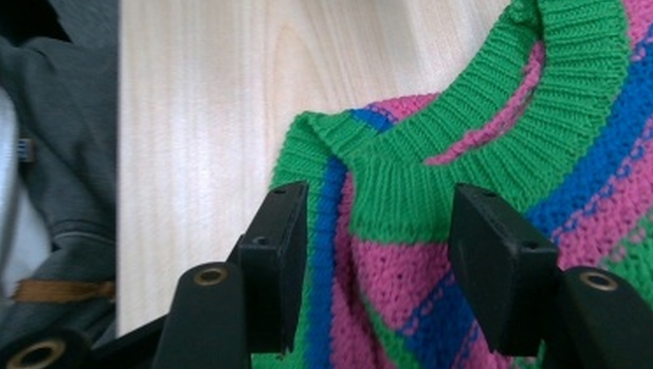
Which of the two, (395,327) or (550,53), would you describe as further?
(550,53)

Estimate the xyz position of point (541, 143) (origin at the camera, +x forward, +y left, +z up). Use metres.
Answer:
(0.112, -0.065, 0.012)

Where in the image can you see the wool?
(515, 174)

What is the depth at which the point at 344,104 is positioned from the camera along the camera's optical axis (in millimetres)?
147

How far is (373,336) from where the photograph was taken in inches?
4.57

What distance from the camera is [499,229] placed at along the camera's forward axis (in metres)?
0.07

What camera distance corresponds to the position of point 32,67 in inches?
10.48

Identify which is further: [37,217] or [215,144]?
[37,217]

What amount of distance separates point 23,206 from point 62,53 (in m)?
0.11

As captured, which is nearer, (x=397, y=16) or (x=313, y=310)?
(x=313, y=310)

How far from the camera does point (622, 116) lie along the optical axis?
115 millimetres

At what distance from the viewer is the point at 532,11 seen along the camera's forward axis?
0.14 meters

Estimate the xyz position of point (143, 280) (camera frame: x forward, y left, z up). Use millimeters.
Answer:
(130, 61, -32)

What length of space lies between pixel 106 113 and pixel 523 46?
0.25m

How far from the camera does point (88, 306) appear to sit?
0.23 metres

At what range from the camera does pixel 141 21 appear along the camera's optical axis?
16.5 cm

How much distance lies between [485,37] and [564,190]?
0.269 ft

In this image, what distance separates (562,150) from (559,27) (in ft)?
0.15
